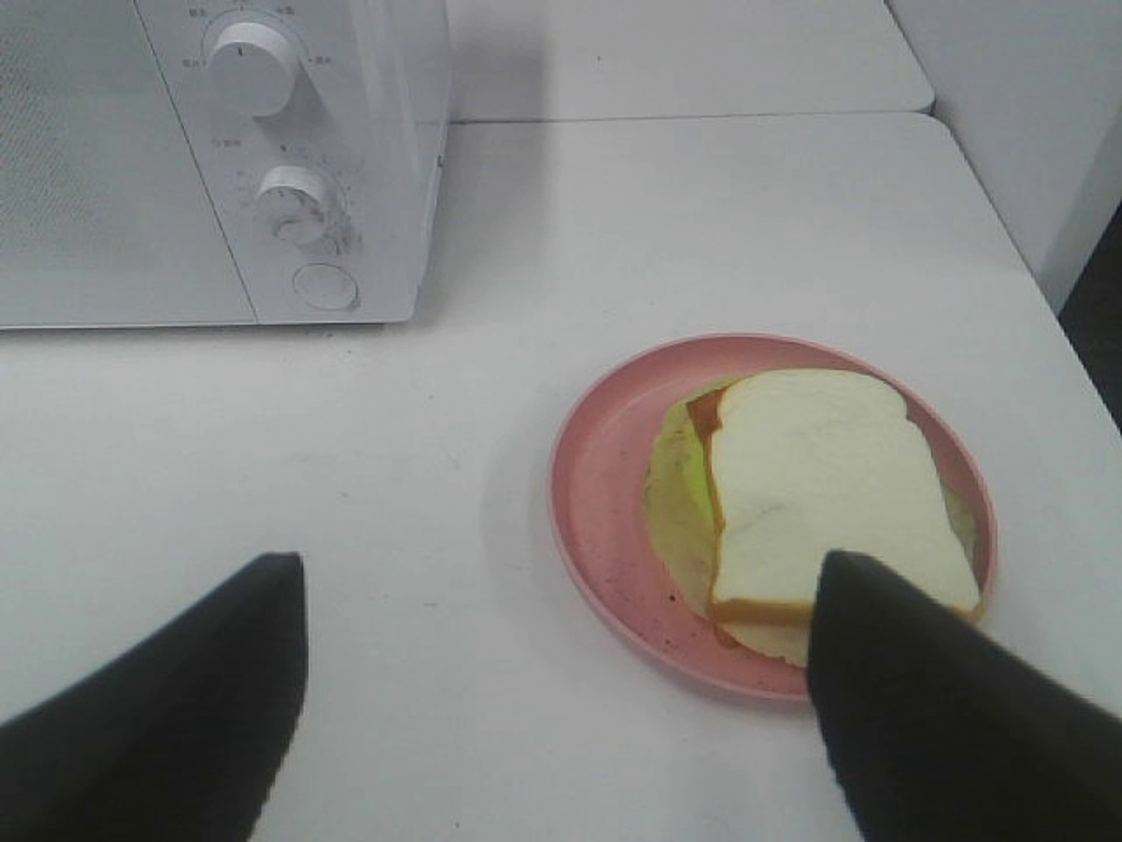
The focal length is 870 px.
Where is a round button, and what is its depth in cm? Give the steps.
Pixel: (321, 285)
Opposite edges: (295, 286), (356, 286)
Span in pixels = 356 - 295 = 61 px
Real span ≈ 3.5 cm
Depth = focal length × real span / span in pixels = 870 × 3.5 / 61 = 49.9 cm
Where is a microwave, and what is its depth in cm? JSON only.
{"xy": [220, 162], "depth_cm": 44.2}
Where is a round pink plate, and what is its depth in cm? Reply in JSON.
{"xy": [605, 439], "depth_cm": 47.0}
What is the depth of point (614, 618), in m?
0.380
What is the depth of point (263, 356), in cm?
53.3
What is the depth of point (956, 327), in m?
0.539
